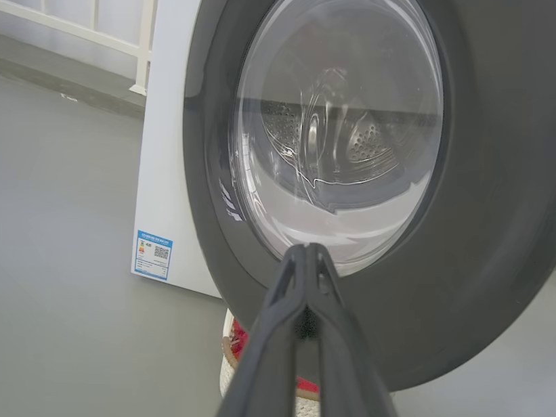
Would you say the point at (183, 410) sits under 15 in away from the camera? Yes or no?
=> no
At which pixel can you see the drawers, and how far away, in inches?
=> can't see any drawers
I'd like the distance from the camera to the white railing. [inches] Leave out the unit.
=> 51.7
